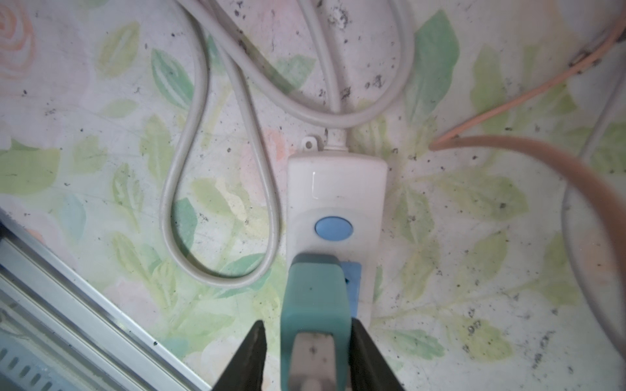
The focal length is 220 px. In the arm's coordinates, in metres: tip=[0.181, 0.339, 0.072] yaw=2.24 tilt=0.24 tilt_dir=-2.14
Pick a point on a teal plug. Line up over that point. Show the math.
Teal plug: at (315, 291)
Where the gripper would land: (304, 332)
Offset right in the picture ≈ 0.003 m
Offset up in the picture ≈ 0.019 m
Picture right, in the arm's axes = (cos(yaw), sin(yaw)) = (cos(2.24), sin(2.24)) = (-0.620, 0.784)
Picture up, in the arm's axes = (-sin(yaw), cos(yaw)) = (-0.784, -0.620)
Move = offset right × picture right + offset up × picture up = 0.003 × (-0.620, 0.784) + 0.019 × (-0.784, -0.620) = (-0.017, -0.009) m
Goal = tip + move = (0.181, 0.339) + (-0.017, -0.009) = (0.164, 0.330) m
Distance to move = √((-0.017)² + (-0.009)²) = 0.019 m
Already lined up (within 0.02 m)? 0.019 < 0.02, so yes
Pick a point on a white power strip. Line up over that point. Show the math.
White power strip: at (335, 189)
Where the gripper would land: (304, 332)
Offset right in the picture ≈ 0.013 m
Offset up in the picture ≈ 0.053 m
Picture right, in the arm's axes = (cos(yaw), sin(yaw)) = (cos(2.24), sin(2.24)) = (-0.620, 0.784)
Picture up, in the arm's axes = (-sin(yaw), cos(yaw)) = (-0.784, -0.620)
Move = offset right × picture right + offset up × picture up = 0.013 × (-0.620, 0.784) + 0.053 × (-0.784, -0.620) = (-0.050, -0.023) m
Goal = tip + move = (0.181, 0.339) + (-0.050, -0.023) = (0.131, 0.316) m
Distance to move = √((-0.050)² + (-0.023)²) = 0.055 m
Already lined up (within 0.02 m)? 0.055 ≥ 0.02, so no
